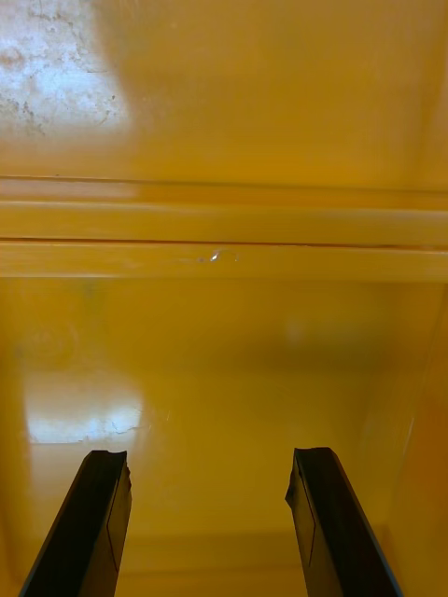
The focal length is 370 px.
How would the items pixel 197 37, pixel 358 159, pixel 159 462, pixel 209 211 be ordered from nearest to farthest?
pixel 209 211, pixel 197 37, pixel 358 159, pixel 159 462

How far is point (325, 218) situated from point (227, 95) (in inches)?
3.57

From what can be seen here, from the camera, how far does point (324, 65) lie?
0.187 meters

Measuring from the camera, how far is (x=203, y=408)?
0.811 feet

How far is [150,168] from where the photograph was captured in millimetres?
197

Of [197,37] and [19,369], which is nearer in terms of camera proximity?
[197,37]

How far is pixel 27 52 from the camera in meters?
0.176

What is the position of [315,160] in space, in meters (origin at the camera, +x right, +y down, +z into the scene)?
(0.055, -0.071, 0.202)

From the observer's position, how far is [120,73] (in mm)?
182

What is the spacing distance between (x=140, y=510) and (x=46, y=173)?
0.800ft

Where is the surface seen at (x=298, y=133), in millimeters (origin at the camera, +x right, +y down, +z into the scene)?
(45, -84, 197)

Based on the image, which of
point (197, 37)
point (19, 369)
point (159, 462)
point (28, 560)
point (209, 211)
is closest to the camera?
point (209, 211)

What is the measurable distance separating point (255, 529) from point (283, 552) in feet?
0.123

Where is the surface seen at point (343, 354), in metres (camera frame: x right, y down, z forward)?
(0.085, 0.043, 0.242)

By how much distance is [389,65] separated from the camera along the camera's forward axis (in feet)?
0.622

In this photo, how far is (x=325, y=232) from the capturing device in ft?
0.493

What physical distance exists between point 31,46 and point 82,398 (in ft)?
0.654

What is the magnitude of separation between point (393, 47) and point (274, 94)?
0.213 ft

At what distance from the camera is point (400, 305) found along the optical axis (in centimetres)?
23.4

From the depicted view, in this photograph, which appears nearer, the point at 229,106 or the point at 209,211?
the point at 209,211

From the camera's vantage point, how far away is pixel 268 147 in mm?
199

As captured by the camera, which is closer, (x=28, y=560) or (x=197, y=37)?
(x=197, y=37)

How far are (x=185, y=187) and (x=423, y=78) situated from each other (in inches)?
5.48
